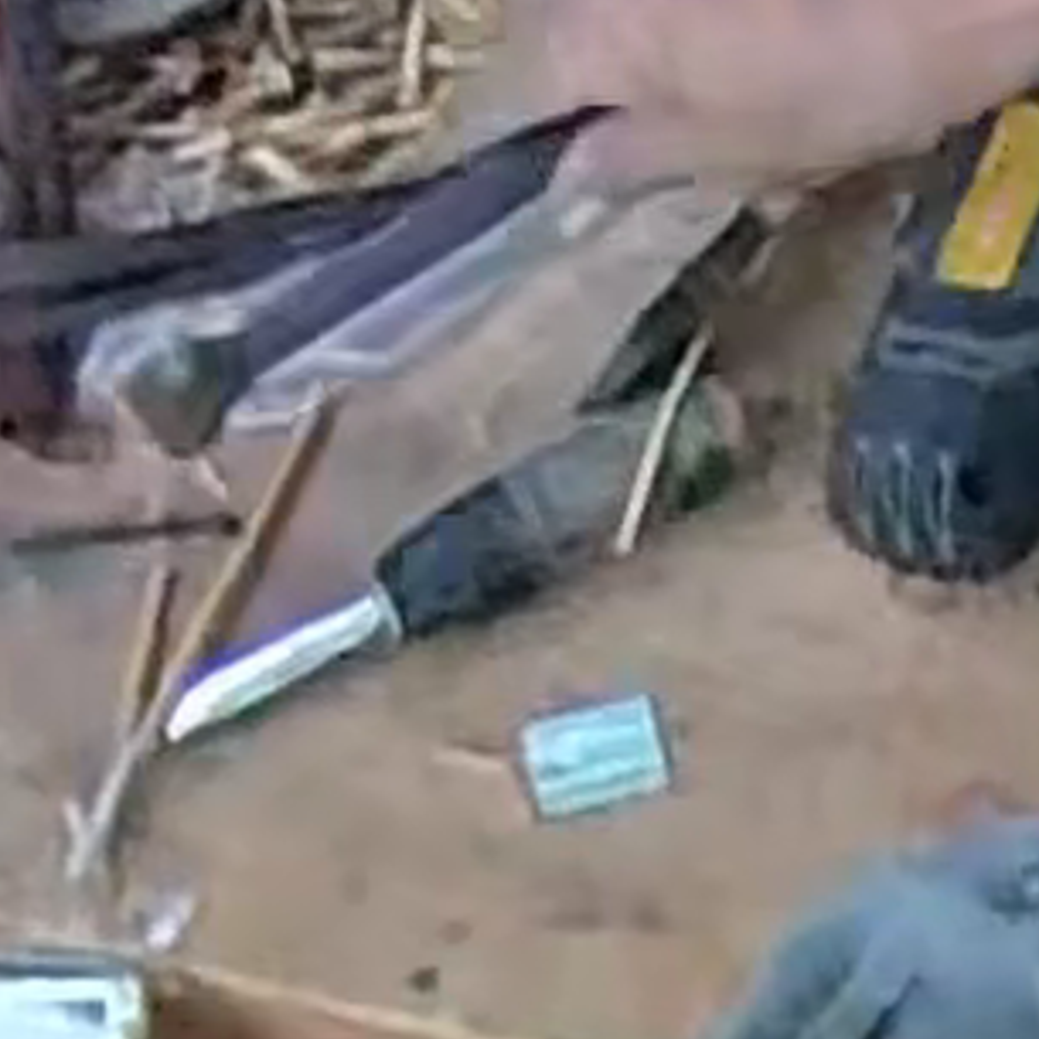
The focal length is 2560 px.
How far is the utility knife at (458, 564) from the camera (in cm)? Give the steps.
Opposite edges: (167, 740), (742, 401)
True size parallel to the image plane ≈ 14.6 cm
Size in the image = √((742 - 167)² + (740 - 401)²) = 667 px
Depth = focal length × true size / size in the image = 2560 × 14.6 / 667 = 56.0 cm
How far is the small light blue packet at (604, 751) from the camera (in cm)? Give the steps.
Opposite edges: (519, 776), (668, 740)
True size parallel to the image plane ≈ 3.2 cm
Size in the image = √((668 - 519)² + (776 - 740)²) = 153 px
Depth = focal length × true size / size in the image = 2560 × 3.2 / 153 = 53.5 cm
